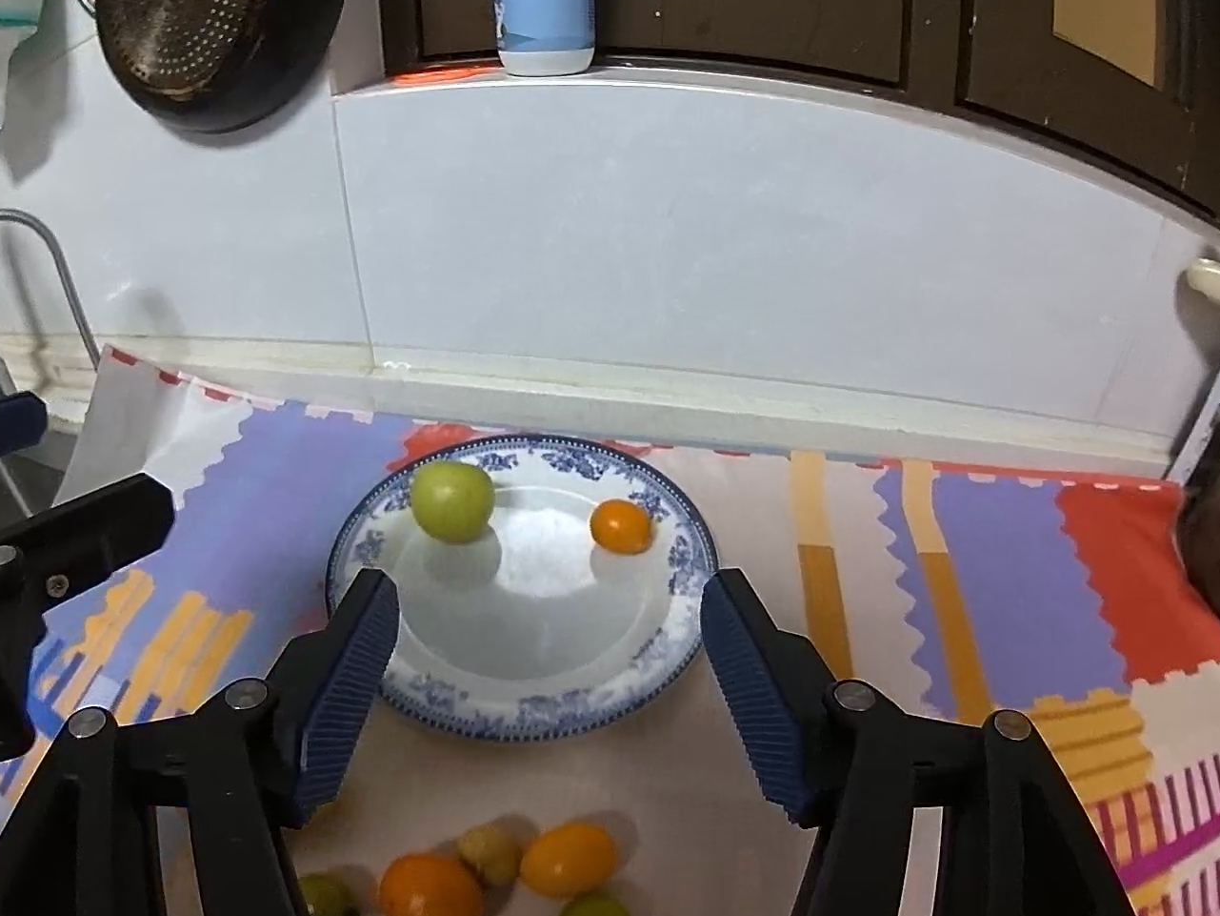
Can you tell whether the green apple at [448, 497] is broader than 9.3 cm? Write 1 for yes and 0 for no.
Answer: 0
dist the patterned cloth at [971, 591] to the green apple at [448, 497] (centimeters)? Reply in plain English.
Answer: Close to 33 cm.
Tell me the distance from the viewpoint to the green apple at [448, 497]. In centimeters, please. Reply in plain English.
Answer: It's 32 cm away.
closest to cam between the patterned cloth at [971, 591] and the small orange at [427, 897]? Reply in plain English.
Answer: The small orange is closest.
